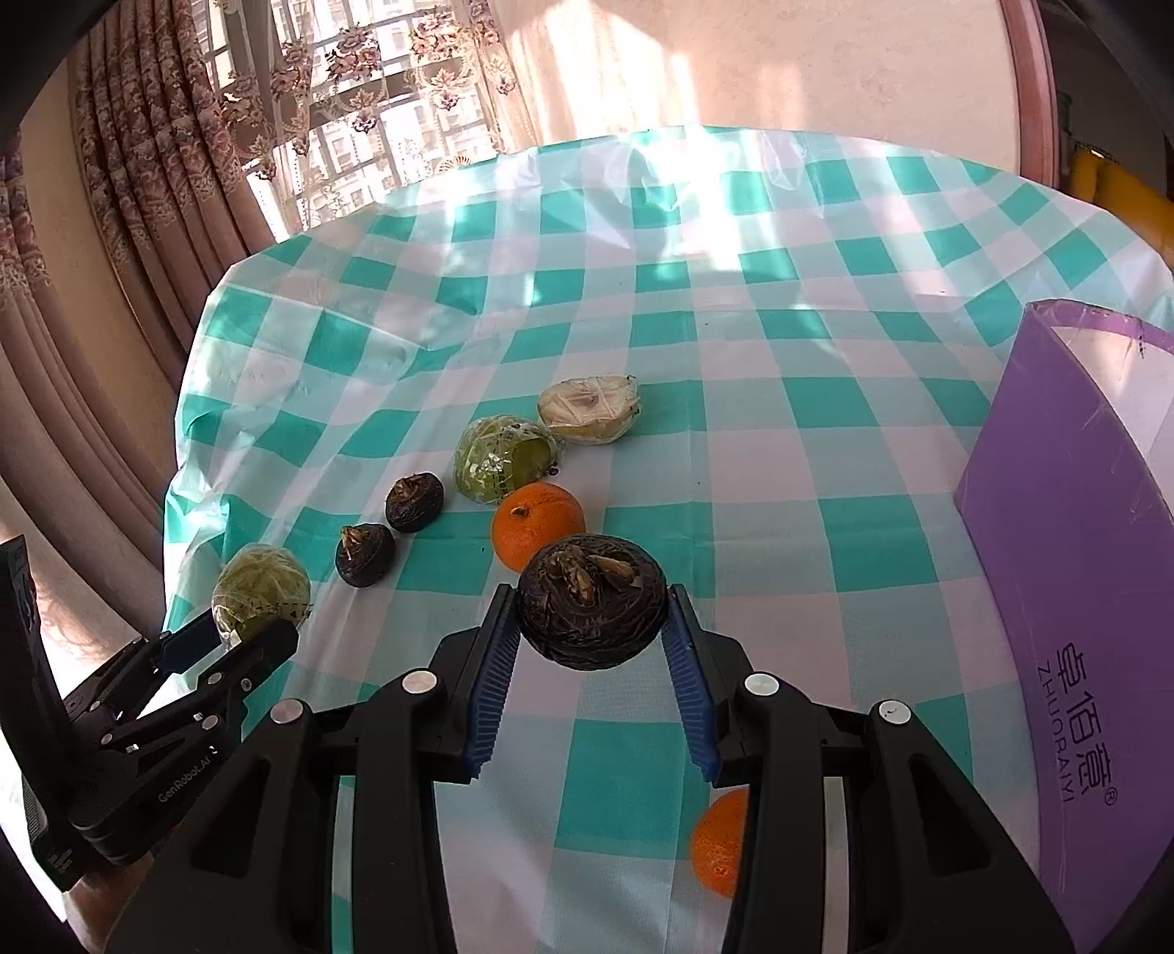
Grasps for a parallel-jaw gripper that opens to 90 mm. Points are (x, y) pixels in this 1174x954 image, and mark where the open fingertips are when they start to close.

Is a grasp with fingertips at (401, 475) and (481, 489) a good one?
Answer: No

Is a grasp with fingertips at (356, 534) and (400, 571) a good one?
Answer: Yes

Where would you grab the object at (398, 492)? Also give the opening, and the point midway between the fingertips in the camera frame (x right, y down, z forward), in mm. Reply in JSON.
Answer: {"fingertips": [[379, 503], [455, 526]], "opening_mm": 70, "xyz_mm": [-107, 16, 260]}

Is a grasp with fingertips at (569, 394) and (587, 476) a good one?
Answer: Yes

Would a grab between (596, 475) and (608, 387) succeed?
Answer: Yes

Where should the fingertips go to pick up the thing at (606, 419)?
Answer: [[531, 424], [660, 404]]

